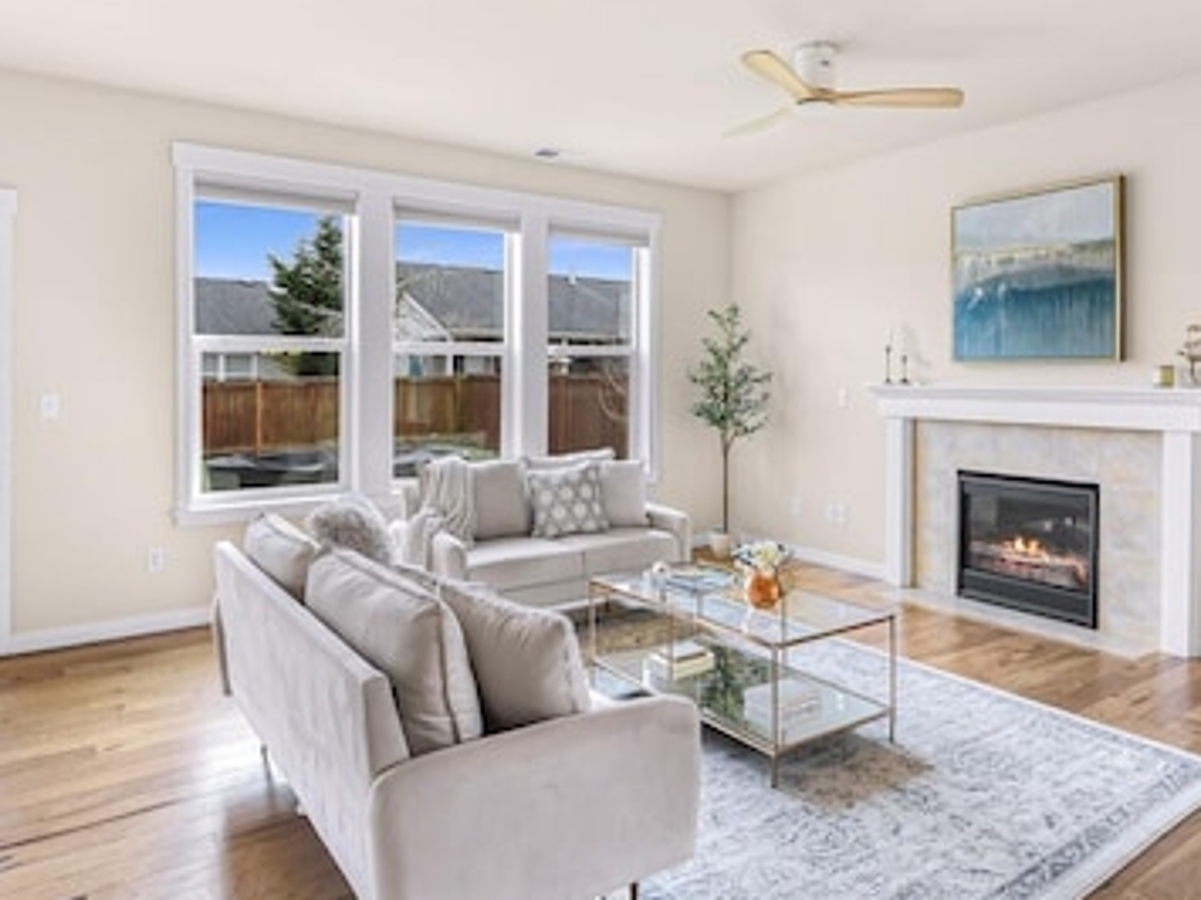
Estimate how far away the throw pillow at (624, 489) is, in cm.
477.3
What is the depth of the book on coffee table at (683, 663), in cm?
332.1
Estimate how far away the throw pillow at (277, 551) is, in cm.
259.6
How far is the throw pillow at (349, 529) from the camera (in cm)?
279.5
